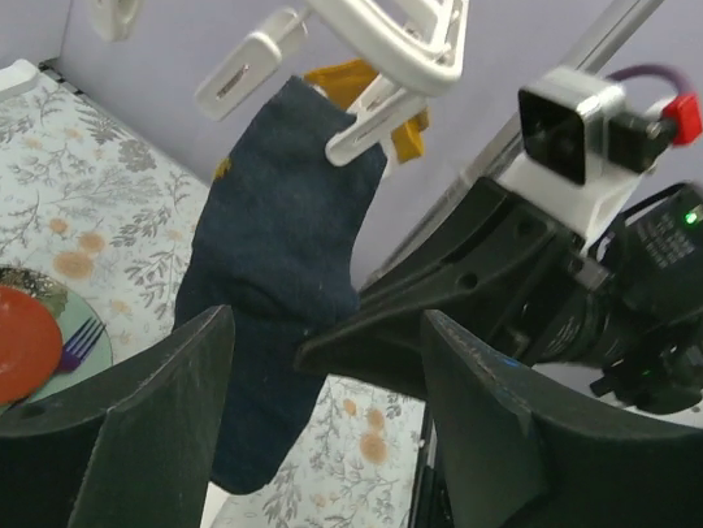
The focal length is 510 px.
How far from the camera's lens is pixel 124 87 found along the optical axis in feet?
2.396

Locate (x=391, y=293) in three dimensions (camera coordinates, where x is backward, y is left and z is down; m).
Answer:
(-0.229, -0.018, 0.013)

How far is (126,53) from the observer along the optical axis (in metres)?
0.701

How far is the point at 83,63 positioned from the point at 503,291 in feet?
2.444

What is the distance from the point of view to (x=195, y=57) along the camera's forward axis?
68.1cm

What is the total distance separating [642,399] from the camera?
31.5cm

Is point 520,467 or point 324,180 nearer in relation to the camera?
point 520,467

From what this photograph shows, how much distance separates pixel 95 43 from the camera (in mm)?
704

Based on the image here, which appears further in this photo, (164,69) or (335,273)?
(164,69)

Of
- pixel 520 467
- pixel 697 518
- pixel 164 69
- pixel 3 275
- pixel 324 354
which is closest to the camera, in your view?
pixel 697 518

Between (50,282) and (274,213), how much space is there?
1.270 feet

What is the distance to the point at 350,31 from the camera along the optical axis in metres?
0.197

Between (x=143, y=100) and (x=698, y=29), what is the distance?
2.288 feet

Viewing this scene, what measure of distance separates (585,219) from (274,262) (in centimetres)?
13.8

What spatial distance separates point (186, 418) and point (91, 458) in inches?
1.64

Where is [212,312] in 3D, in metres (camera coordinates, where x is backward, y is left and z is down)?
(-0.133, 0.037, 0.013)

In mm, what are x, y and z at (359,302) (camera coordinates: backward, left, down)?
(-226, -3, 17)

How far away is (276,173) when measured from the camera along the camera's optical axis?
0.215 meters

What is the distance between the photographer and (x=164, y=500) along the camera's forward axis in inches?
3.56

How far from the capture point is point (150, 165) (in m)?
0.700

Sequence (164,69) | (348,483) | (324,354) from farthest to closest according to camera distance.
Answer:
(164,69), (348,483), (324,354)

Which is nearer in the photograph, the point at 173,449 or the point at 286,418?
the point at 173,449

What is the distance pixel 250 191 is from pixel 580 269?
14.6cm
